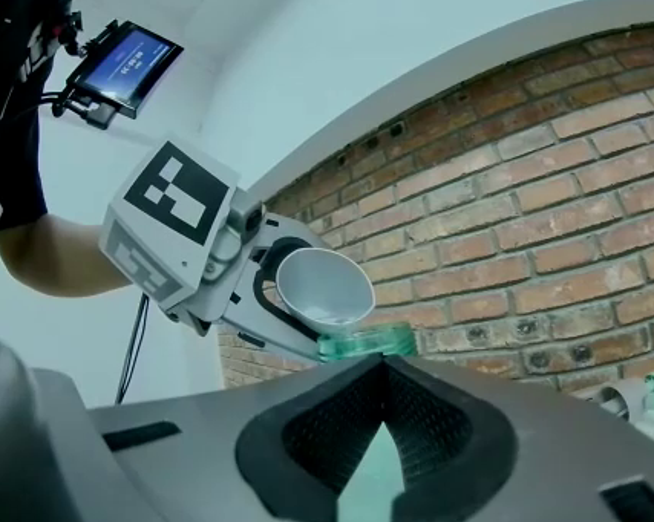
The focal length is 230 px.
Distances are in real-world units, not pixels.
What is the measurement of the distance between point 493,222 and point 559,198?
133mm

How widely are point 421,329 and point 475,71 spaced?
1.888ft

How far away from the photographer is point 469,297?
391 millimetres

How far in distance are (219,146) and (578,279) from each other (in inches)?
57.31

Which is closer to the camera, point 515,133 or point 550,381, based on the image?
point 550,381

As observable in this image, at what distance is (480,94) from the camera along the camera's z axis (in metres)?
0.369

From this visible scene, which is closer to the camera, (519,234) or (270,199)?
(519,234)

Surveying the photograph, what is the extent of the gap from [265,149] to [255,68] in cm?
70.1

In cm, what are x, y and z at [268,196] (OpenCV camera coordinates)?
(-22.1, -23.4, 85.4)

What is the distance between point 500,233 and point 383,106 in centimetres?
38.1

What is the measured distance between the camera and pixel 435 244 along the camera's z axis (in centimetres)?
44.7

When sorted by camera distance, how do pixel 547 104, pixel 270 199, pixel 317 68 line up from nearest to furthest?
pixel 547 104
pixel 317 68
pixel 270 199

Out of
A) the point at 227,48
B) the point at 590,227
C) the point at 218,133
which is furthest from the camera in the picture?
the point at 227,48

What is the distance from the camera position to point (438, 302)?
17.19 inches

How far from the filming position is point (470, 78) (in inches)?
14.97

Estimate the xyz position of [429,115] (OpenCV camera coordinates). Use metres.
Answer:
(0.237, -0.357, 0.462)

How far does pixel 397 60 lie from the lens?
37.6 centimetres

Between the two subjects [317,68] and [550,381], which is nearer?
[550,381]

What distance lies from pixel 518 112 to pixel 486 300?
0.400 m

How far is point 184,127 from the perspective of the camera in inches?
59.27

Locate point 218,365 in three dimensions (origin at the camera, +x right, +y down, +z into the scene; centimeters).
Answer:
(-63.9, 59.5, 128.9)

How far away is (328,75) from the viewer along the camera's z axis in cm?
53.9

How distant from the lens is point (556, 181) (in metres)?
0.271
